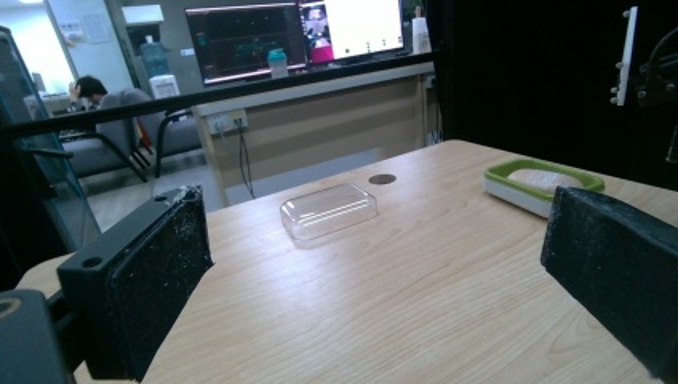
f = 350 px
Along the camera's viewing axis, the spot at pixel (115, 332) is 2.4 inches out.
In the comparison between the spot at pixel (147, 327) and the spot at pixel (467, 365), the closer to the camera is the spot at pixel (147, 327).
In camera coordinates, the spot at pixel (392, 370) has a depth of 10.9 inches.
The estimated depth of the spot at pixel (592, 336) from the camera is 10.8 inches.
